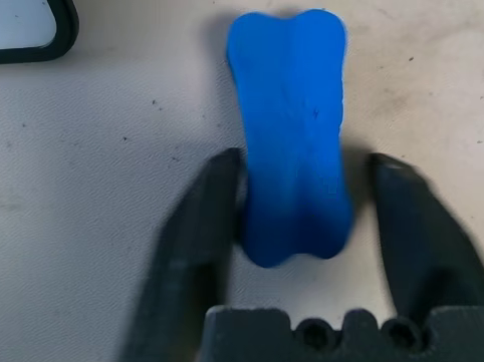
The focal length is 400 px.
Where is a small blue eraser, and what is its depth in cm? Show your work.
Location: (290, 85)
Edges: (284, 18), (296, 254)
Size in the image = sqrt((296 - 284)**2 + (254 - 18)**2) = 236 px
Real size ~ 6.9 cm
Depth = focal length * real size / size in the image = 400 * 6.9 / 236 = 11.7 cm
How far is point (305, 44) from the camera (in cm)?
11.6
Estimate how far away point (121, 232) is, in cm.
12.9
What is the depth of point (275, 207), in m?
0.11
